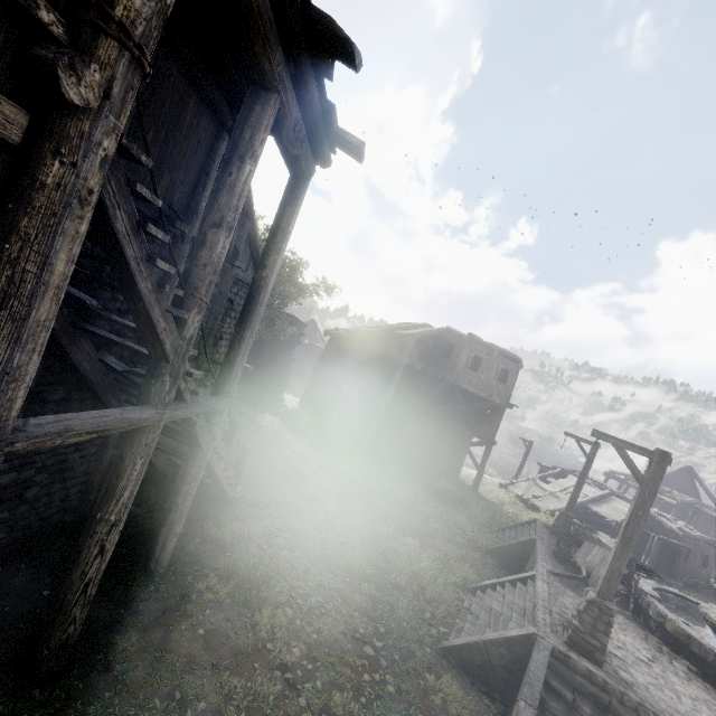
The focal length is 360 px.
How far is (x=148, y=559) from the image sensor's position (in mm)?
7176

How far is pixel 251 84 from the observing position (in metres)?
4.92

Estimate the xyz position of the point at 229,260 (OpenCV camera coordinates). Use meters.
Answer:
(-3.18, -2.43, 8.90)

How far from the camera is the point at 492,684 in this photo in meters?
7.90

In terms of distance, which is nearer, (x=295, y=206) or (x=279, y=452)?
(x=295, y=206)

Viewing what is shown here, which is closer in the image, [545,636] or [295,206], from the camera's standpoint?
[295,206]

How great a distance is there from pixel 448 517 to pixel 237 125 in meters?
17.7

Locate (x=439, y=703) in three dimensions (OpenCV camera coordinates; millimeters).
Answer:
(1551, 6602, 6848)

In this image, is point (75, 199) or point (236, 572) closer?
point (75, 199)

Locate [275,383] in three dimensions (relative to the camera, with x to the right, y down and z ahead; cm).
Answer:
(-756, 231, 3291)

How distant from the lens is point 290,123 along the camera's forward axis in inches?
221

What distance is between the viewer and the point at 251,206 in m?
9.66

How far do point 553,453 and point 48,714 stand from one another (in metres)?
80.2

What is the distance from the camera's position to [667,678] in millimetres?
8305

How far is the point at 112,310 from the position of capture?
6535 millimetres

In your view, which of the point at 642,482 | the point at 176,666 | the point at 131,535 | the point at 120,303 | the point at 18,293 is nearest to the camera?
the point at 18,293

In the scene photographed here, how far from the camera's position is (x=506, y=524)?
20531 mm

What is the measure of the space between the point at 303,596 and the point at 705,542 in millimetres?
30313

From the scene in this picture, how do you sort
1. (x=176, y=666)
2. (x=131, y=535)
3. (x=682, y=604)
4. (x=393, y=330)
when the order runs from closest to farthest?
(x=176, y=666)
(x=131, y=535)
(x=682, y=604)
(x=393, y=330)

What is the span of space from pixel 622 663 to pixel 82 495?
12512 millimetres

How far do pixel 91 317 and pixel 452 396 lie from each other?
841 inches

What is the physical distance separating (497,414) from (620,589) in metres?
14.9

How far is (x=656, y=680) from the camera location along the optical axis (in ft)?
26.3
